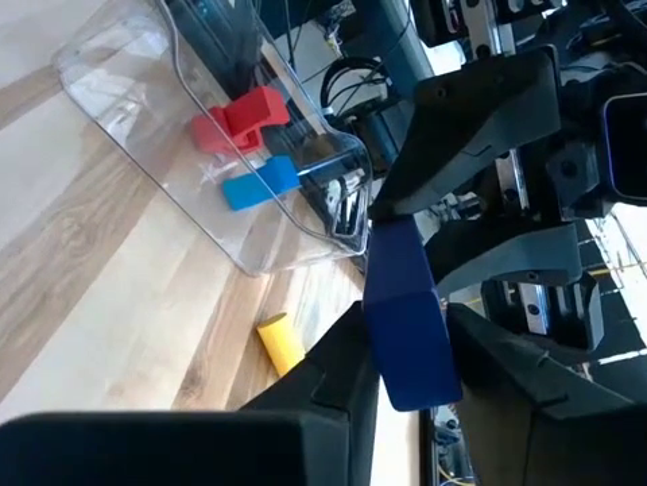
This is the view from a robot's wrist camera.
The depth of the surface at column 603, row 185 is 6.7 in.
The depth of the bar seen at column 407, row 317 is 3.4 in.
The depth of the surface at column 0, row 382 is 8.9 in.
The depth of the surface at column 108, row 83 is 13.5 in.
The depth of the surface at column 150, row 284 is 12.5 in.
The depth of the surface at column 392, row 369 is 3.4 in.
